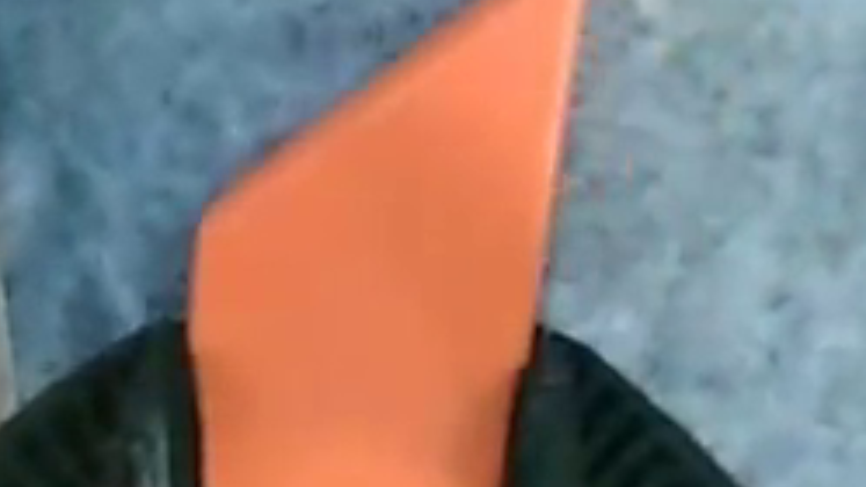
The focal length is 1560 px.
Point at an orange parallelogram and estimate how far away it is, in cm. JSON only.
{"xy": [363, 280], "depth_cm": 11.2}
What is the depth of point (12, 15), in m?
0.11
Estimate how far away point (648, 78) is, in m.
0.11
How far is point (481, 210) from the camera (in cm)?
11.0
